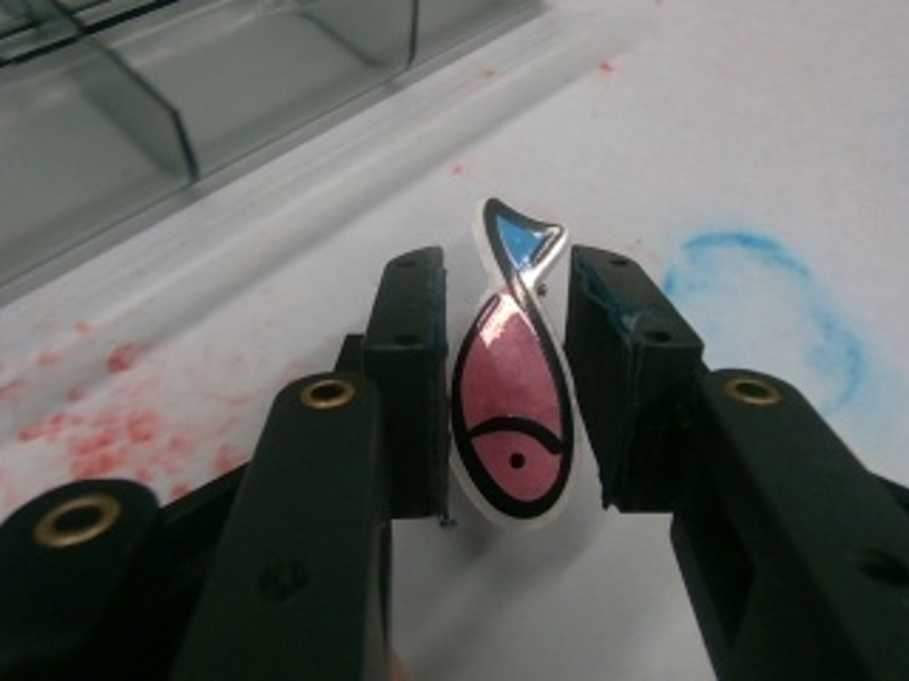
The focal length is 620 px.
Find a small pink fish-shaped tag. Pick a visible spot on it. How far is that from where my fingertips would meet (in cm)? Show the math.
Where the fingertips would meet: pixel (501, 314), depth: about 10.8 cm
Small pink fish-shaped tag: pixel (512, 432), depth: about 9.2 cm
Forward = object depth - fingertip depth = 9.2 - 10.8 = -1.6 cm
Right of the fingertips: about 0.1 cm
Down from the fingertips: about 1.8 cm
Straight-line distance = sqrt(forward^2 + right^2 + down^2) = sqrt((-1.6)^2 + 0.1^2 + 1.8^2) = 2.4 cm
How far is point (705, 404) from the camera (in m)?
0.075
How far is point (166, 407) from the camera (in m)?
0.110
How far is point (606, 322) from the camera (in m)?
0.089
